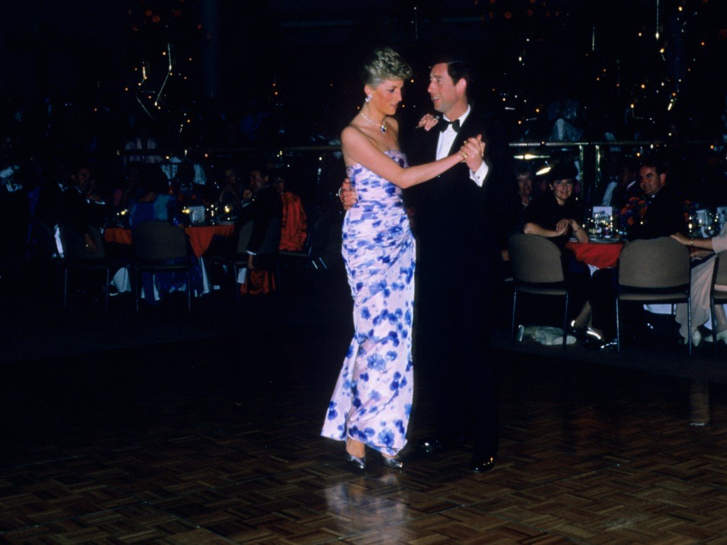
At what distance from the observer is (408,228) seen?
3.69 meters

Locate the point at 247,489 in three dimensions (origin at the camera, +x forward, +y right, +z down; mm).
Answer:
(3477, -410, 766)

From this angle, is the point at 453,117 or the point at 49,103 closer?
the point at 453,117

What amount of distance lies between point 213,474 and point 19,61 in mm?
14446

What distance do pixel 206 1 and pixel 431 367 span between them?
40.1 feet

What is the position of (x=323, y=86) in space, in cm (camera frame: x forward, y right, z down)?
(1331, -54, -252)

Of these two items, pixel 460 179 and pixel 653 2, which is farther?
pixel 653 2

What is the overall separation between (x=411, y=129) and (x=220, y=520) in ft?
5.59

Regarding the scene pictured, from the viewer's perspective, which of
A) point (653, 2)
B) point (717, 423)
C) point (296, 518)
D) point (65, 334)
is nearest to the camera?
point (296, 518)

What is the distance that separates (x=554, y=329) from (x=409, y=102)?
15.8 ft

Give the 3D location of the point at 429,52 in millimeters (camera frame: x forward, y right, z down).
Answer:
(10912, 733, -2446)

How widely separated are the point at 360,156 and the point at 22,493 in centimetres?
168

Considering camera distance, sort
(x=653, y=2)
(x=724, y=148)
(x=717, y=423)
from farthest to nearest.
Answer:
(x=653, y=2), (x=724, y=148), (x=717, y=423)

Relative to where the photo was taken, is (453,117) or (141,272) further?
(141,272)

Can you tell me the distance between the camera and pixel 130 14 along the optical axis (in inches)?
488

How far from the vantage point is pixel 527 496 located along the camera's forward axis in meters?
3.32

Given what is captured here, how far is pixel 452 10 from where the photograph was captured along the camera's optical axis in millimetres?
18571

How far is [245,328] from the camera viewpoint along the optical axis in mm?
7327

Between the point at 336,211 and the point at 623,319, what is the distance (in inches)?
247

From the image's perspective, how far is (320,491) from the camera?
136 inches

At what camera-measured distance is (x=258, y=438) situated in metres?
4.20

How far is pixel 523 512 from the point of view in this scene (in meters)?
3.17

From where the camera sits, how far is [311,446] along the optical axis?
4.07m
